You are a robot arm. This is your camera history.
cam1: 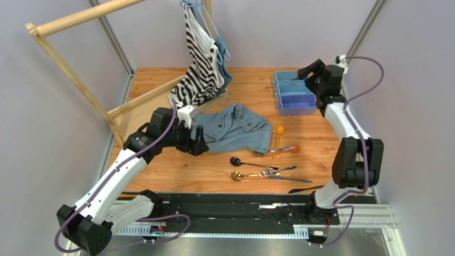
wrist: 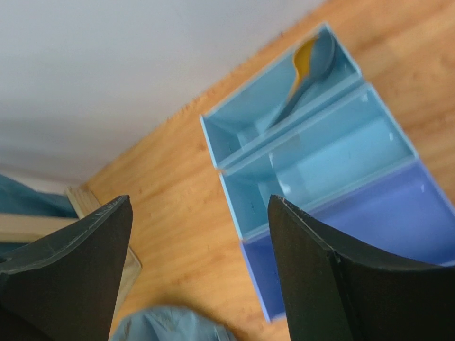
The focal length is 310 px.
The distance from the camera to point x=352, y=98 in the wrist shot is 10.9 inches.
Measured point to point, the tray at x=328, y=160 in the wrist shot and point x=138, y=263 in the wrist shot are 13.2 inches apart.
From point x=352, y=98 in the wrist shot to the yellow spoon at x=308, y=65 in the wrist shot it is 2.7 inches.
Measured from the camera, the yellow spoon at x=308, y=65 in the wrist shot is 12.7 inches away.
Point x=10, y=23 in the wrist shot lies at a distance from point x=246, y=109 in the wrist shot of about 10.9 inches.
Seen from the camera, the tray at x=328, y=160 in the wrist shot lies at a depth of 13.6 inches.
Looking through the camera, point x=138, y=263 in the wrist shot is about 19.2 inches away.
